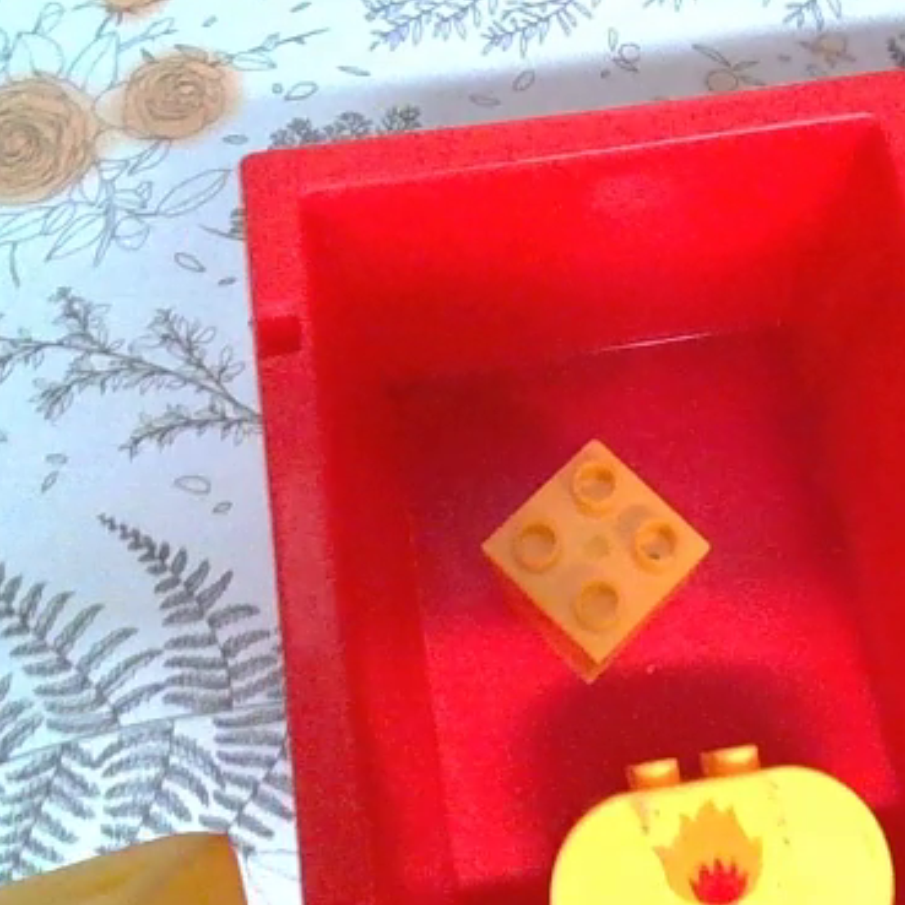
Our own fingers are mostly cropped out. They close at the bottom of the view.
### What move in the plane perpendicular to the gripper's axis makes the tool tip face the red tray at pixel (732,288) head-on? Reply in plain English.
Move 2.9 cm to the right and 2.7 cm up to align with the red tray at pixel (732,288).

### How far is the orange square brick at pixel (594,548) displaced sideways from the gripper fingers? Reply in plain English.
Probably 0.1 cm to the left.

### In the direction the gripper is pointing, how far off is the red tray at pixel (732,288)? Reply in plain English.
Something like 14.3 cm.

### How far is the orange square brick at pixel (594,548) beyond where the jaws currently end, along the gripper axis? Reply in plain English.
About 9.2 cm.

